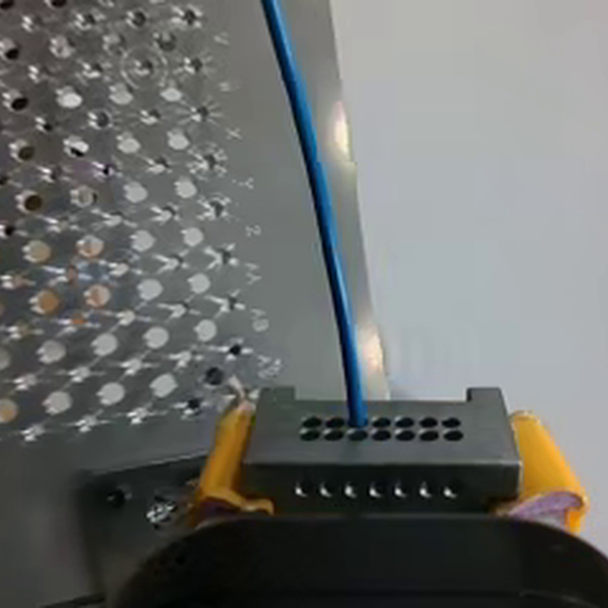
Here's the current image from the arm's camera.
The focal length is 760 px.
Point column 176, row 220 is 3.1 cm above the work surface.
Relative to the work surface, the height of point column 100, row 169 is 2.9 cm.
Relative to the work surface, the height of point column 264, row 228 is 3.0 cm.
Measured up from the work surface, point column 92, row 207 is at 3.1 cm.
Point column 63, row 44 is 2.8 cm above the work surface.
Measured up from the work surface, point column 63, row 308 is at 3.2 cm.
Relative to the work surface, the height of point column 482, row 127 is 0.0 cm.
